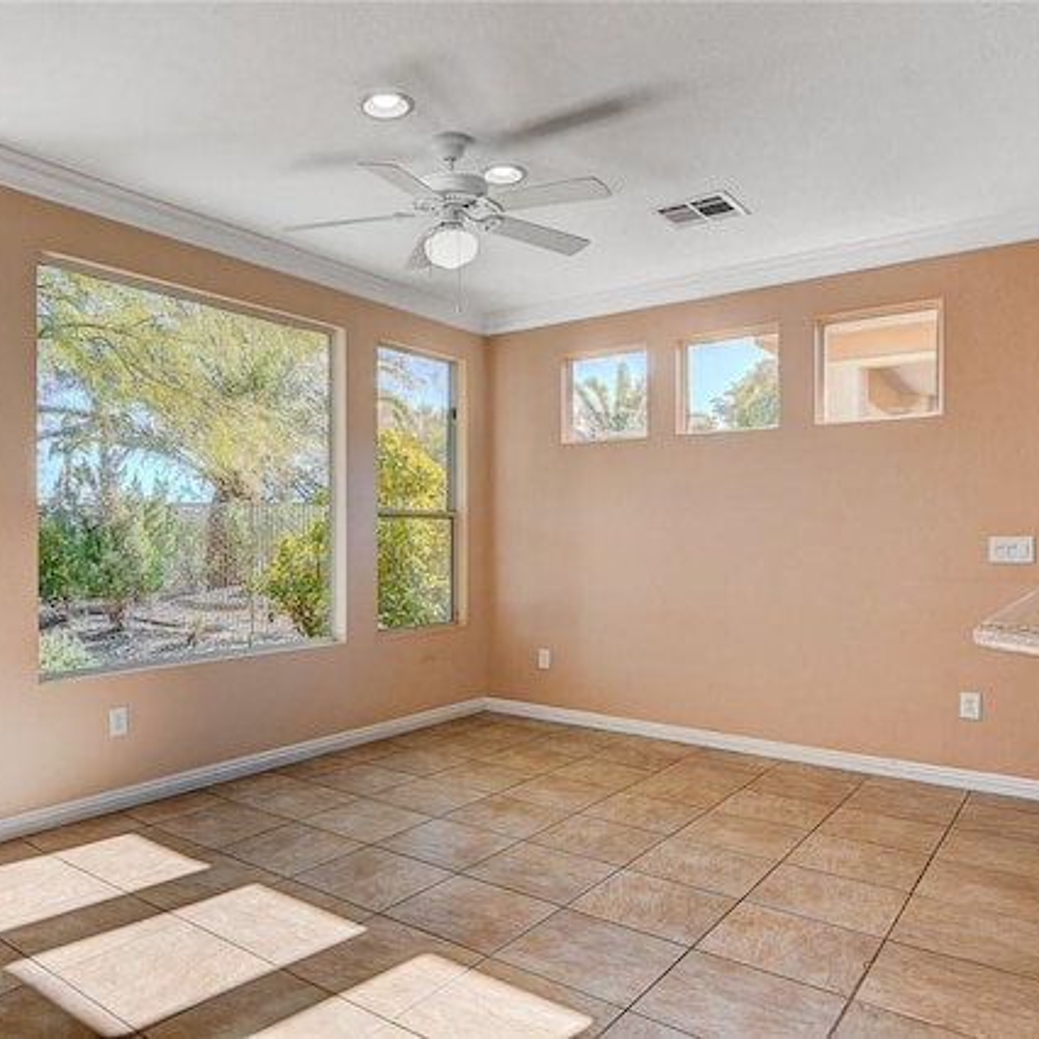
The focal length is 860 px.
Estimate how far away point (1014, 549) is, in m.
4.05
